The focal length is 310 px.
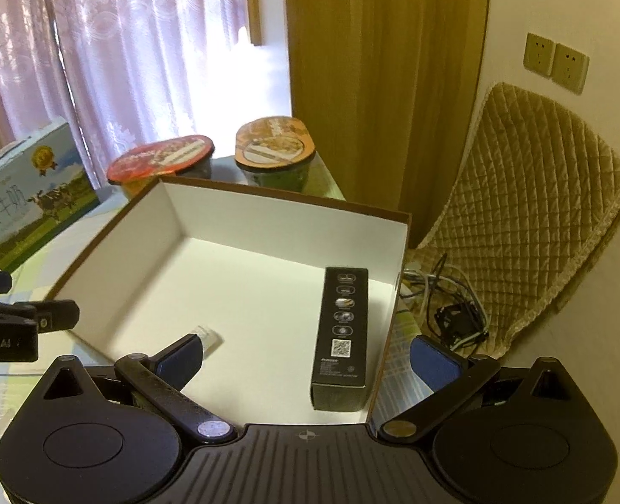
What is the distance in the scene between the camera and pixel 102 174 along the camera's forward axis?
4.026 ft

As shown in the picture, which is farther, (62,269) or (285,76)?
(285,76)

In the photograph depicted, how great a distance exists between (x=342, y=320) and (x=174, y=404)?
0.722 ft

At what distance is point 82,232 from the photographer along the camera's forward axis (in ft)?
1.62

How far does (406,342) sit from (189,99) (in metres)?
1.33

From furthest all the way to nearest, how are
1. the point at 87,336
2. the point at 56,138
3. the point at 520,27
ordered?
the point at 520,27 → the point at 56,138 → the point at 87,336

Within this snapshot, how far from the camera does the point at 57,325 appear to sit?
129mm

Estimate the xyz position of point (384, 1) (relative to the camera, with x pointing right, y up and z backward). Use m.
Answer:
(0.153, 0.513, -0.483)

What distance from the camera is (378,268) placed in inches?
14.96

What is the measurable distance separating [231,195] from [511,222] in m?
0.60

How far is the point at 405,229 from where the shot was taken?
32.2 cm

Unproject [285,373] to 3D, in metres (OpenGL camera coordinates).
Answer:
(-0.025, -0.128, -0.316)

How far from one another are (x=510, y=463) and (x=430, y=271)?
806 mm

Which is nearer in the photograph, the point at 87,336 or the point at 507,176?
the point at 87,336

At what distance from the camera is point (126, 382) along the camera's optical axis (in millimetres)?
70

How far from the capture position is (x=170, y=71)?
1094 mm

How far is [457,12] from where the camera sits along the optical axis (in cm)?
51.9

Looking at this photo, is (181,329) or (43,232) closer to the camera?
(181,329)

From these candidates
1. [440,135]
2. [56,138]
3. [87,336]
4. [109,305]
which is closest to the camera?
[87,336]

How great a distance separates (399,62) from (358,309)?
0.59 m

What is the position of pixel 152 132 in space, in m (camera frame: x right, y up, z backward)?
(-0.732, 0.560, -1.267)

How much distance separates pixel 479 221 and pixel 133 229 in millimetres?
748

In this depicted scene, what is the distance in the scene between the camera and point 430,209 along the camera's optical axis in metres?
0.95
